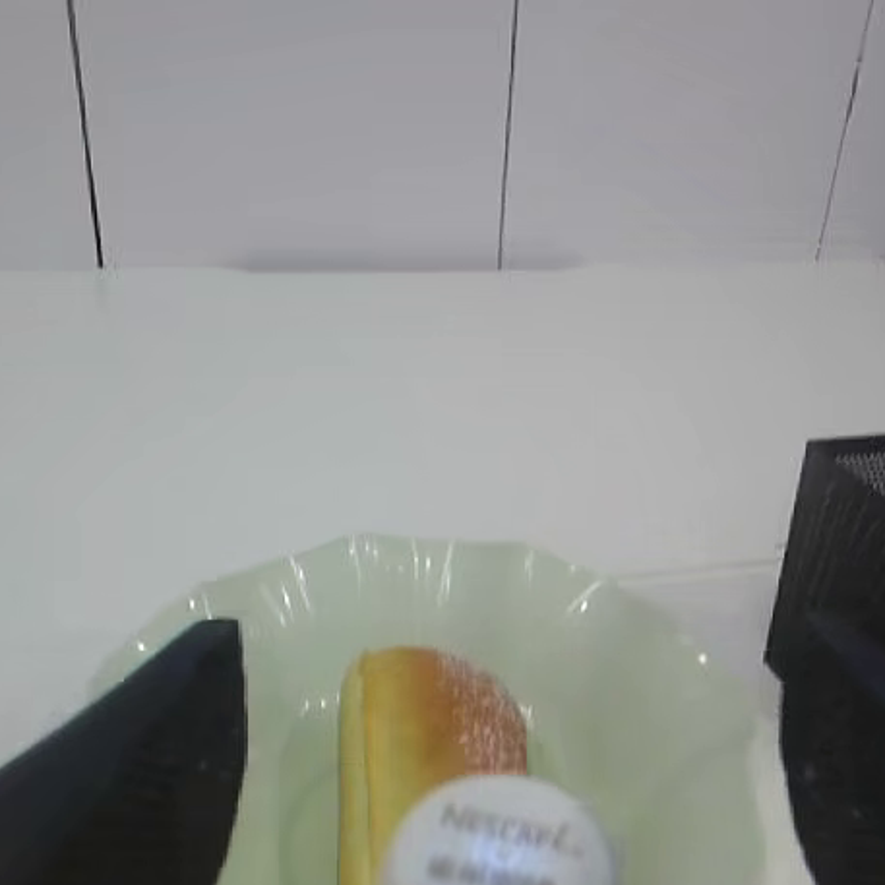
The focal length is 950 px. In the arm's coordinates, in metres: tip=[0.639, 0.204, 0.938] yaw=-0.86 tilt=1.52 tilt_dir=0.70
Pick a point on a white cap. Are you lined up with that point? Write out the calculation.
White cap: pixel (498, 853)
Where the gripper would land, going straight down: (498, 804)
Gap right in the image ~ 0.000 m
Gap up in the image ~ -0.008 m
Image right, in the arm's axes = (cos(yaw), sin(yaw)) = (cos(-0.86), sin(-0.86)) = (0.652, -0.758)
Image up, in the arm's axes = (-sin(yaw), cos(yaw)) = (0.758, 0.652)
Move = gap right * image right + gap up * image up = 0.000 * (0.652, -0.758) + (-0.008) * (0.758, 0.652) = (-0.006, -0.005) m
Target = tip + move = (0.639, 0.204) + (-0.006, -0.005) = (0.633, 0.199) m
Length of the move = sqrt((-0.006)**2 + (-0.005)**2) = 0.008 m
Lined up (within 0.02 m)? 0.008 < 0.02, so yes
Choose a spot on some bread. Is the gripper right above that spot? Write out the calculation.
Bread: pixel (428, 721)
Where the gripper would land, going straight down: (498, 804)
Gap right in the image ~ -0.011 m
Gap up in the image ~ 0.142 m
Image right, in the arm's axes = (cos(yaw), sin(yaw)) = (cos(-0.86), sin(-0.86)) = (0.652, -0.758)
Image up, in the arm's axes = (-sin(yaw), cos(yaw)) = (0.758, 0.652)
Move = gap right * image right + gap up * image up = -0.011 * (0.652, -0.758) + 0.142 * (0.758, 0.652) = (0.100, 0.101) m
Target = tip + move = (0.639, 0.204) + (0.100, 0.101) = (0.739, 0.305) m
Length of the move = sqrt(0.100**2 + 0.101**2) = 0.142 m
Lined up (within 0.02 m)? 0.142 >= 0.02, so no
